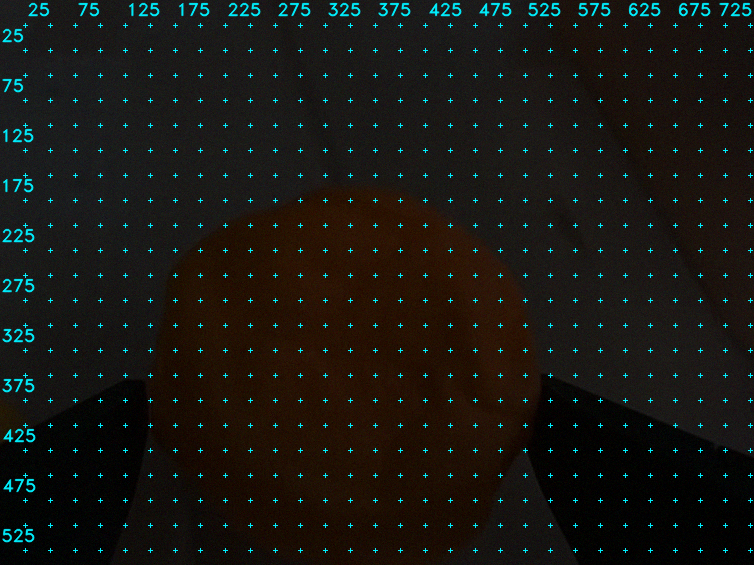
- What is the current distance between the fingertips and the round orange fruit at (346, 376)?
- Distance is 2 cm.
